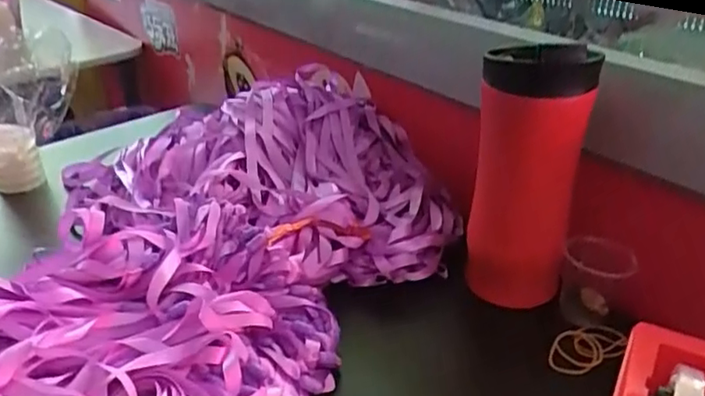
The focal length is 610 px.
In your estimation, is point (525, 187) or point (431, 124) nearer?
point (525, 187)

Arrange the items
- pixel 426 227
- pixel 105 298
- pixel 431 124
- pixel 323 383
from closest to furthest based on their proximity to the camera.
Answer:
pixel 323 383, pixel 105 298, pixel 426 227, pixel 431 124

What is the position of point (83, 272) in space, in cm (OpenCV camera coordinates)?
(-19.5, 5.4, 44.4)

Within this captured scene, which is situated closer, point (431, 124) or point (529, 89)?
point (529, 89)

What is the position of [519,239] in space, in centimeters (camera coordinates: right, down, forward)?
(12.3, 3.1, 45.2)

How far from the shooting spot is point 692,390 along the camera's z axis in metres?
0.287

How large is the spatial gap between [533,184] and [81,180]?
475 mm

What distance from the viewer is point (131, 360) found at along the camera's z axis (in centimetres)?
37.8

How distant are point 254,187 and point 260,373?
196 mm

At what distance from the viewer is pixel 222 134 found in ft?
1.885

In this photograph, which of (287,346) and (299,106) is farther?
(299,106)

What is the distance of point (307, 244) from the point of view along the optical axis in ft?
1.564

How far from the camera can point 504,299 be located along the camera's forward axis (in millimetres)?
473

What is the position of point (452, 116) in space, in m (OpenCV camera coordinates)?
(0.111, -0.090, 0.679)

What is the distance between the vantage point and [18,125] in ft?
2.186

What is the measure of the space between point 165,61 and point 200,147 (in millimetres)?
814

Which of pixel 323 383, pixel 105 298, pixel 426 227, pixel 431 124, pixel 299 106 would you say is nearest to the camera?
pixel 323 383

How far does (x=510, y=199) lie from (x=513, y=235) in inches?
1.19

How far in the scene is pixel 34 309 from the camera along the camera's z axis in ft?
1.332

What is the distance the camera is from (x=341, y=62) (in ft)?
2.363

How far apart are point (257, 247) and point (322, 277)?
56mm

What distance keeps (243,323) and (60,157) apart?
1.457 feet

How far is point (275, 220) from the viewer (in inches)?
20.12
